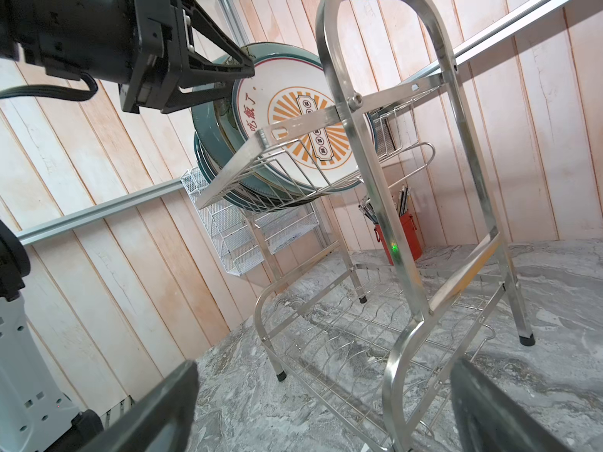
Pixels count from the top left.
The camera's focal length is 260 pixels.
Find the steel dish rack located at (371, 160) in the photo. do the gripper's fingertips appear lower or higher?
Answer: Lower.
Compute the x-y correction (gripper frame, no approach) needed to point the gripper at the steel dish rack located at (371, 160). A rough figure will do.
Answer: Right: 4 cm and up: 4 cm.
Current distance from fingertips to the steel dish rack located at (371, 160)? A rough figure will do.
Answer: Roughly 14 cm.
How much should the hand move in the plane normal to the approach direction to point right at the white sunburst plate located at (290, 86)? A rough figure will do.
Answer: Left: 4 cm and up: 9 cm.
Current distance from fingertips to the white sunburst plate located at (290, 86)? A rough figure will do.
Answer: Roughly 32 cm.
